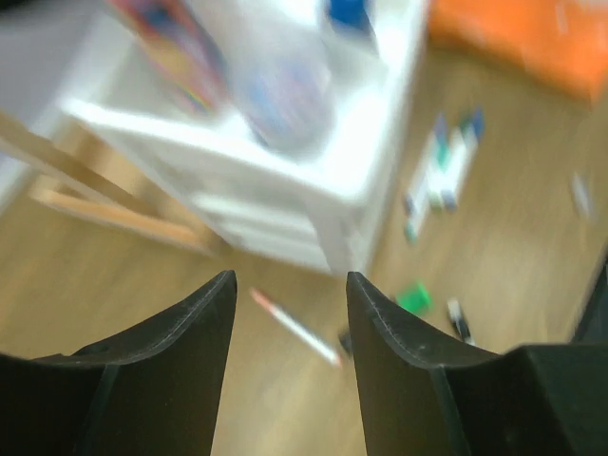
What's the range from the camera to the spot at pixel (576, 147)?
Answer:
The spot at pixel (576, 147) sits 16.9 in from the camera.
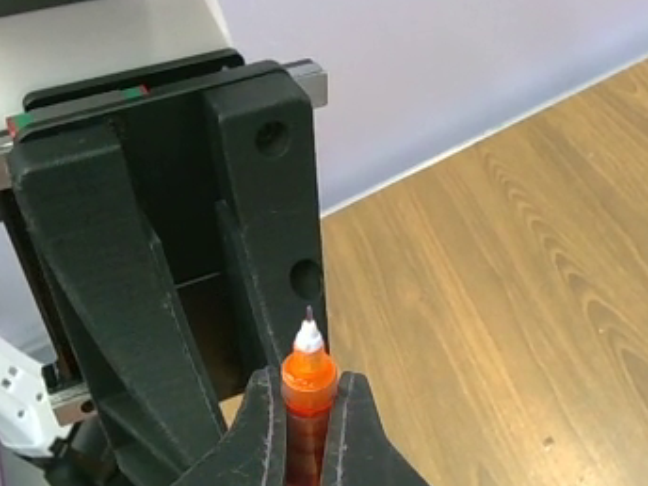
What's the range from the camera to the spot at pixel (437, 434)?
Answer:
The spot at pixel (437, 434) sits 24.0 in from the camera.
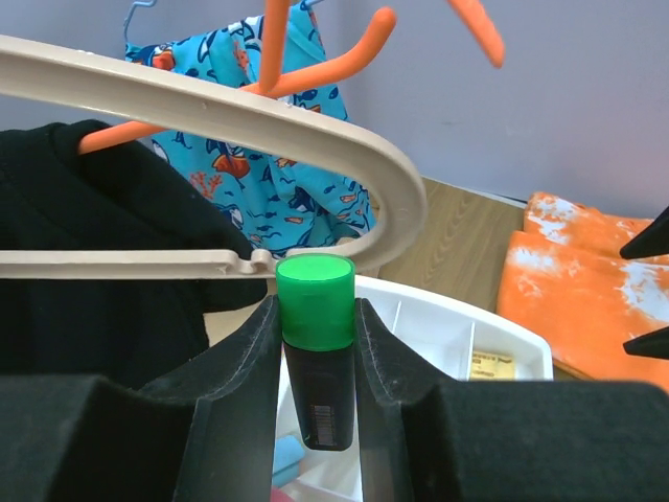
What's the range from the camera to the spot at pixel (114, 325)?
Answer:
The spot at pixel (114, 325) sits 9.2 in from the camera.
